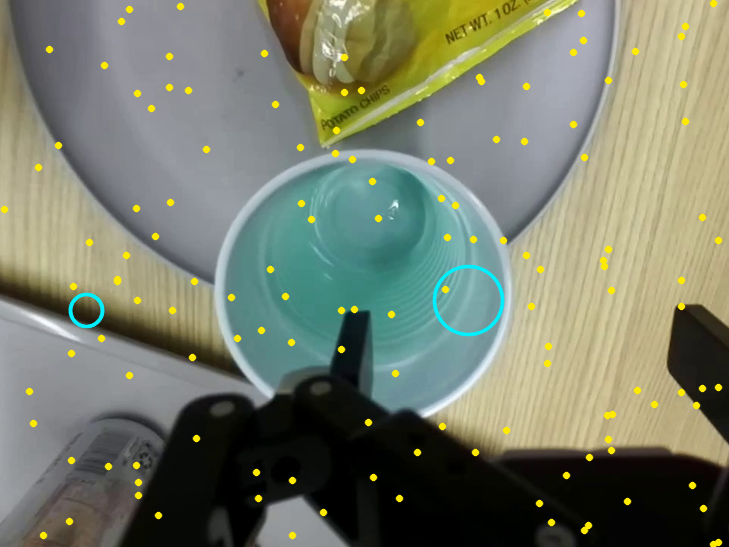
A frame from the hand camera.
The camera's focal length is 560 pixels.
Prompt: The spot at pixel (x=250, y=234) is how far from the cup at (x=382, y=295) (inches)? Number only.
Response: 3.6

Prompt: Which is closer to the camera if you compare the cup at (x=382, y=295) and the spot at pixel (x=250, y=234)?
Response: spot at pixel (x=250, y=234)

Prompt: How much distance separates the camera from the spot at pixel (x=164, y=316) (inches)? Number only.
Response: 12.2

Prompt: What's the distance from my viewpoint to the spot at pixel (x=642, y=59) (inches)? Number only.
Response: 10.1

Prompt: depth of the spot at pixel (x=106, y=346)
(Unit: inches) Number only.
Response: 11.9

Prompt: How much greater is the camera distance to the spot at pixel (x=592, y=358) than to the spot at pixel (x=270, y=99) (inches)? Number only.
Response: 1.9

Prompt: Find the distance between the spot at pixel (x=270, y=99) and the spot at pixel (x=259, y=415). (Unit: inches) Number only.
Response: 7.4

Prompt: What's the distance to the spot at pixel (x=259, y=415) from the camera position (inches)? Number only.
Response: 4.6

